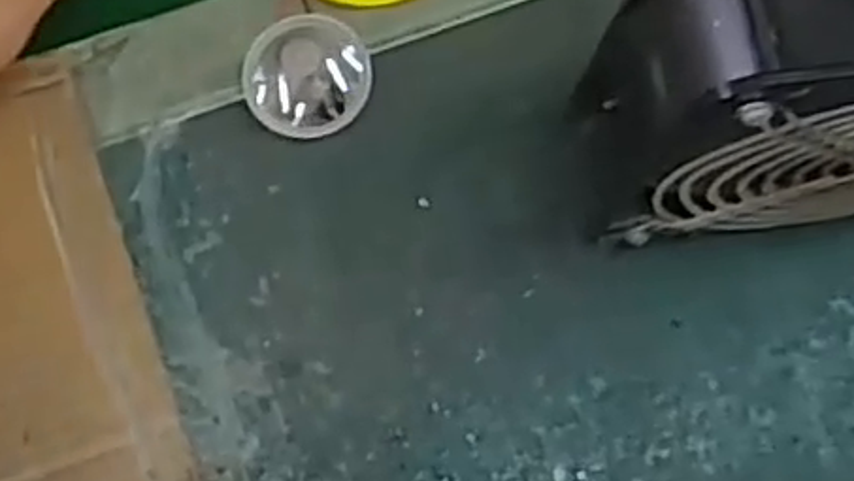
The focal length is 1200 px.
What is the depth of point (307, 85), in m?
0.420
